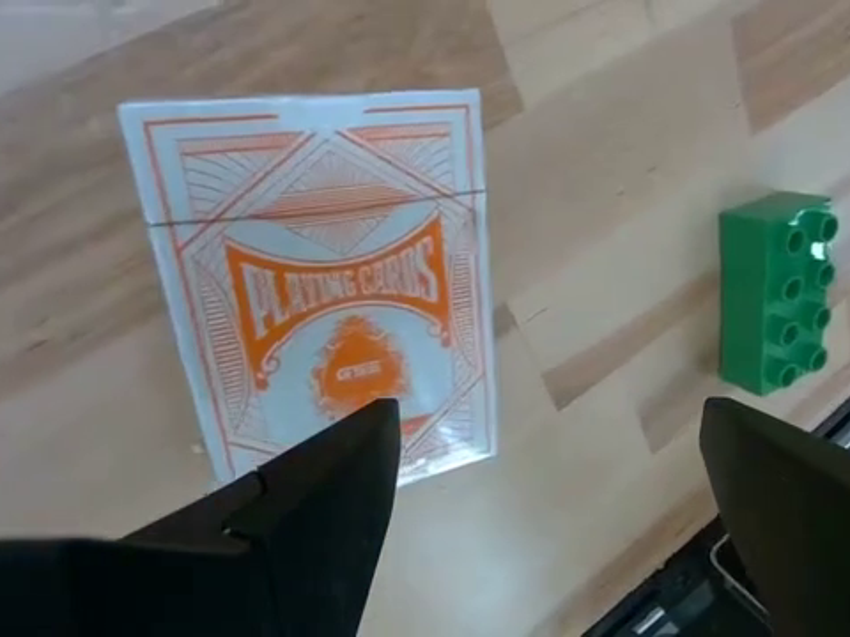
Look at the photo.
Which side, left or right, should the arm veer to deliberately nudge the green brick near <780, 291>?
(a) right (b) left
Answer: a
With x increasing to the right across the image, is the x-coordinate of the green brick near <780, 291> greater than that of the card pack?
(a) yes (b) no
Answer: a
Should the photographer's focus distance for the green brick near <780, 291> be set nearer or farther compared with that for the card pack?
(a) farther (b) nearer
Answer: a
